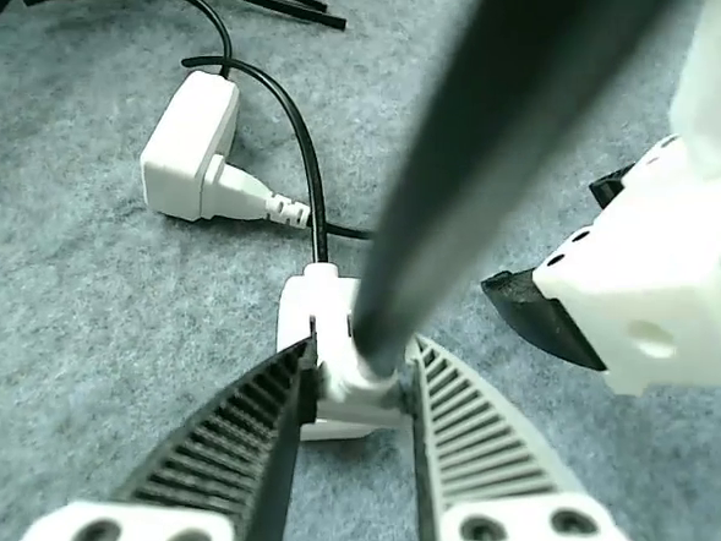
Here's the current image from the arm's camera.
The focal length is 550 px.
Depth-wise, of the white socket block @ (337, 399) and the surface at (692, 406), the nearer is the white socket block @ (337, 399).
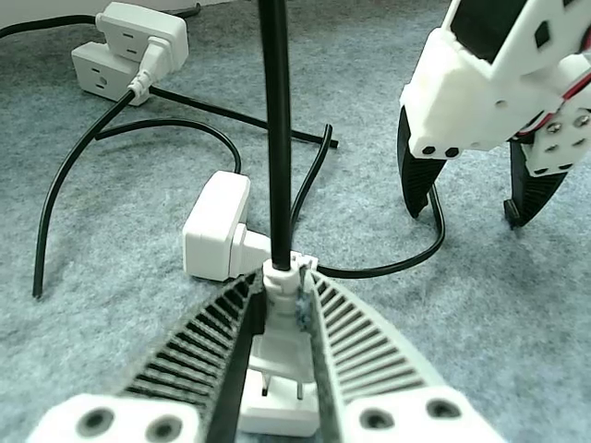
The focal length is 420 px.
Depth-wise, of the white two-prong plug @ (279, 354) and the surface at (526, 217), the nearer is the white two-prong plug @ (279, 354).
